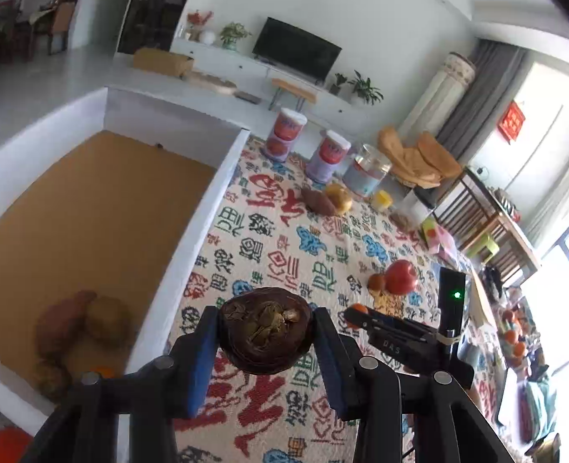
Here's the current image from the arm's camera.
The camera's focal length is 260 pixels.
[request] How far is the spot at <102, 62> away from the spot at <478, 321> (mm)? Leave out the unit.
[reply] 3616
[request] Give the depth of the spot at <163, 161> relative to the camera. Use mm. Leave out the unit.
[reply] 409
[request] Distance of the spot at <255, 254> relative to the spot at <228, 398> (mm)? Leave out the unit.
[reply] 202
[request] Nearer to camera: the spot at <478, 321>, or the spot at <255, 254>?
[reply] spot at <255, 254>
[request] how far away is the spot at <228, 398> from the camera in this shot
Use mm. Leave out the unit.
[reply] 217
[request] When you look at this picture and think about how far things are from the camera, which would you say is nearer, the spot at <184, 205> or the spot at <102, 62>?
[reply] spot at <184, 205>
